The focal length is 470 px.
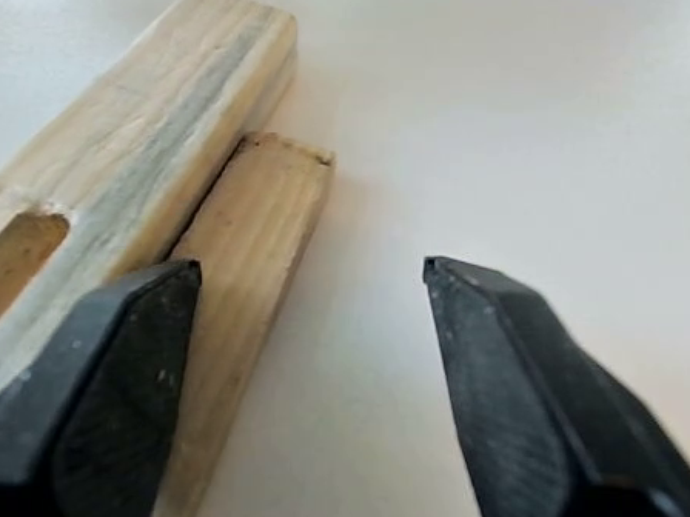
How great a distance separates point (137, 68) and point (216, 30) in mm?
28

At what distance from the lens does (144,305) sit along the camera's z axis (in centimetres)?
7.4

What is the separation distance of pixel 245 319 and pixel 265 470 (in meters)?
0.030

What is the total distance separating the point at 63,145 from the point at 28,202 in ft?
0.058

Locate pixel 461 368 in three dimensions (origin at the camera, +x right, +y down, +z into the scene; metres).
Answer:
(0.020, 0.019, 0.082)

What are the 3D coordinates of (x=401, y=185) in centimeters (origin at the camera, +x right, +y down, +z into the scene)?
(1.6, -2.1, 13.6)

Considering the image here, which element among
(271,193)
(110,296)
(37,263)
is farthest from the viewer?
(271,193)

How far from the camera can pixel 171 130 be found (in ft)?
0.368

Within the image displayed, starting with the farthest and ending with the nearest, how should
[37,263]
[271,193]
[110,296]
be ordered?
1. [271,193]
2. [37,263]
3. [110,296]

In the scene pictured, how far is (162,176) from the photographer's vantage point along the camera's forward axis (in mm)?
103

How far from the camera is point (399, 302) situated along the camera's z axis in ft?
0.374

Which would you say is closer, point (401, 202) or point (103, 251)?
point (103, 251)

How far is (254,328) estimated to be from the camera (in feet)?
0.325

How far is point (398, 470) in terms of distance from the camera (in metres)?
0.093

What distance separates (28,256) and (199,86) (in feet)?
0.196

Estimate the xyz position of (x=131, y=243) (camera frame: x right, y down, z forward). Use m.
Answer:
(-0.043, -0.003, 0.093)

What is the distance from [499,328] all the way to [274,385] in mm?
51

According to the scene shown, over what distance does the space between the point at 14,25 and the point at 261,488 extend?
17.0 cm

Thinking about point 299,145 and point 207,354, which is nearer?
point 207,354

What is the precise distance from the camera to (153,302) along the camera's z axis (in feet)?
0.254

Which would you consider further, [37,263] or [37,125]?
[37,125]

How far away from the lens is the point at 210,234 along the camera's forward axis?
0.110 meters

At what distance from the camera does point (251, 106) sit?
0.129 meters
